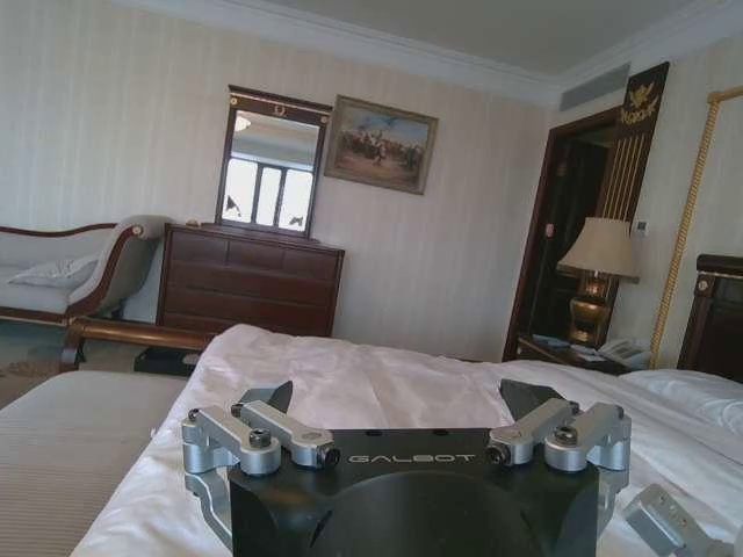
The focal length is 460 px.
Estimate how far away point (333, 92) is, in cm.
342.2
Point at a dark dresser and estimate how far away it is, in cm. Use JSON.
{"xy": [228, 275], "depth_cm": 302.0}
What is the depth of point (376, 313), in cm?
373.4
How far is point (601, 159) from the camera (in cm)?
349.6
